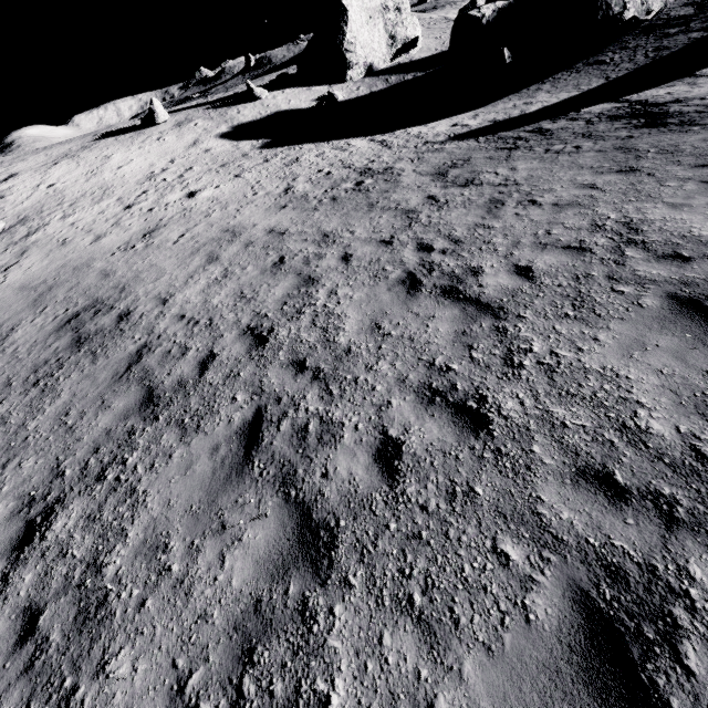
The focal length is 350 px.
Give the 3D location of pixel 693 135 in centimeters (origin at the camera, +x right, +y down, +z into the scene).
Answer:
(843, -543, 880)

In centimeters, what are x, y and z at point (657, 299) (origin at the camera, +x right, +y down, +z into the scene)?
(399, -72, 465)

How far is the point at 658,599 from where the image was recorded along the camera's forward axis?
2.46 metres

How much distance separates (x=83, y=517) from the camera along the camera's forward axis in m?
4.54

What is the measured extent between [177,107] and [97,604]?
48570mm

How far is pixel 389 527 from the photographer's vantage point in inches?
133

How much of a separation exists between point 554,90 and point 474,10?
24.1 feet

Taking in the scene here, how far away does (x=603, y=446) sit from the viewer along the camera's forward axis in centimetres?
335

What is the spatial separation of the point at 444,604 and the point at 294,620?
1275 mm

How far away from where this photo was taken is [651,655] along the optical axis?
228 cm

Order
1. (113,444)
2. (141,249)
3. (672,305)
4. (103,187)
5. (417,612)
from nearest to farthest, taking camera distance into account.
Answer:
(417,612), (672,305), (113,444), (141,249), (103,187)

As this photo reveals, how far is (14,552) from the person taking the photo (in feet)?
14.4

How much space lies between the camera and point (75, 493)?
192 inches

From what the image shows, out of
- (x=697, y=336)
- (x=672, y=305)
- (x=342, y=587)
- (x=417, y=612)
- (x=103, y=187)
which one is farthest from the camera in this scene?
(x=103, y=187)

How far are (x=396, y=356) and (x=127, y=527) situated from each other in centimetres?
404

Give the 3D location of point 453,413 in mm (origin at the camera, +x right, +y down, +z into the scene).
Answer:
(1162, 695, 4156)

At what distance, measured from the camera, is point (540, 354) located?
4480 mm

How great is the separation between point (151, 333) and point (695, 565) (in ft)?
29.7

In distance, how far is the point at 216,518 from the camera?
401cm

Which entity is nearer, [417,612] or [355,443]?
[417,612]

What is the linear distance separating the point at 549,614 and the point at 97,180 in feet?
93.4

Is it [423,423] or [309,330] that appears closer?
[423,423]

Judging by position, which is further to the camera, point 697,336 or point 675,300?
point 675,300
